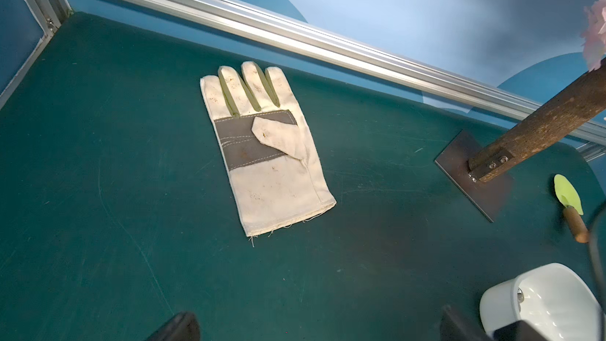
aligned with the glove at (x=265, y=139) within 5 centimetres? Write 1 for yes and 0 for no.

0

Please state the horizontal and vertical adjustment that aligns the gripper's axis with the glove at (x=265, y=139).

left by 7.4 centimetres; down by 3.0 centimetres

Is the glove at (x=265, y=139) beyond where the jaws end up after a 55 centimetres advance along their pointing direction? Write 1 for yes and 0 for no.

0

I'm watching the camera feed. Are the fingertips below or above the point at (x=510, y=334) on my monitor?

above

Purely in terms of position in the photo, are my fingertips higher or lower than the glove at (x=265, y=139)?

lower

